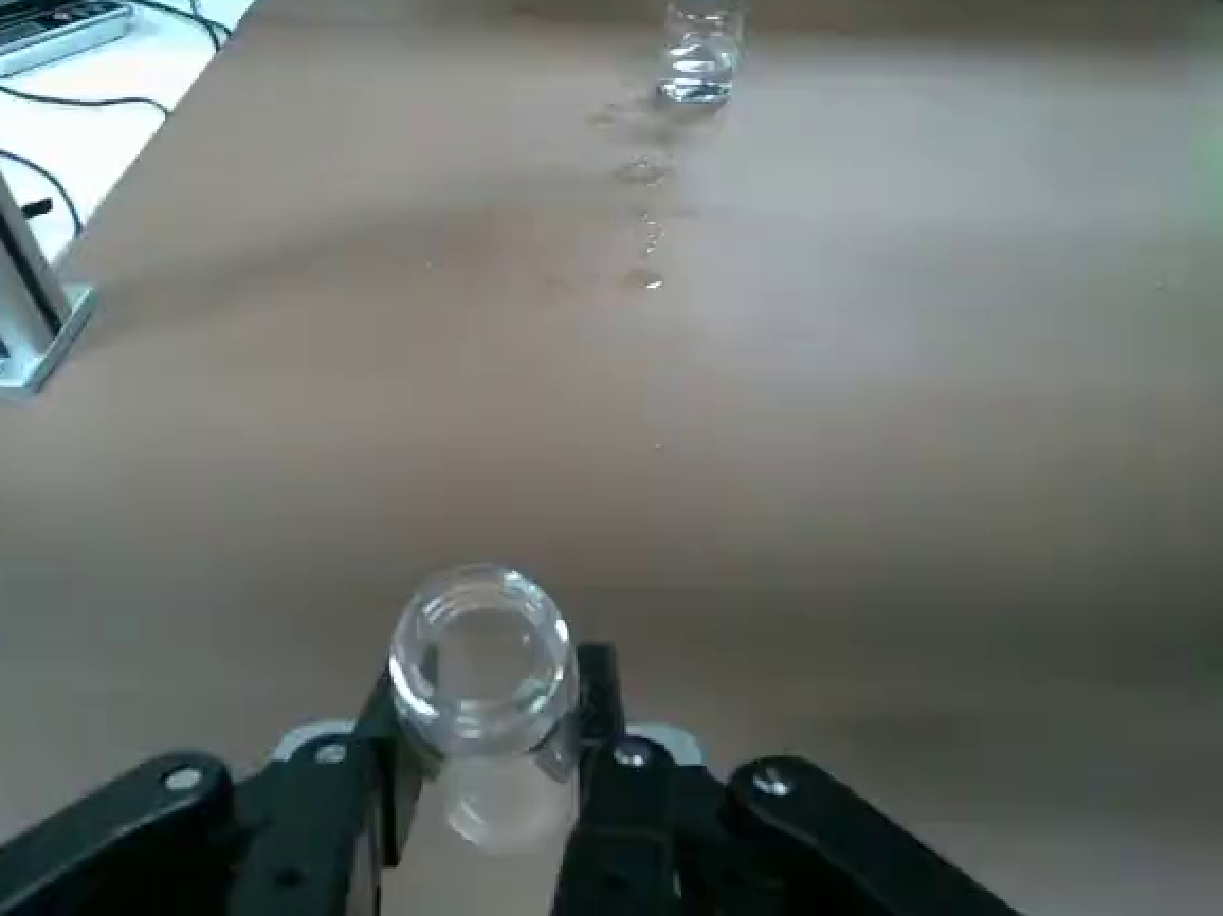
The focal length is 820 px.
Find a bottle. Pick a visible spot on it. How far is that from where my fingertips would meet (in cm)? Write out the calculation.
Where the fingertips would meet: pixel (506, 686), depth ≈ 15.6 cm
Bottle: pixel (703, 26), depth ≈ 59.3 cm
Forward = object depth - fingertip depth = 59.3 - 15.6 = 43.7 cm
Right of the fingertips ≈ 12.0 cm
Down from the fingertips ≈ -33.7 cm
Total distance = sqrt(forward^2 + right^2 + down^2) = sqrt(43.7^2 + 12.0^2 + (-33.7)^2) = 56.5 cm
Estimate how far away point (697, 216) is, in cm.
51.9
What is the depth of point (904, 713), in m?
0.292
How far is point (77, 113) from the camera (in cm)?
62.4
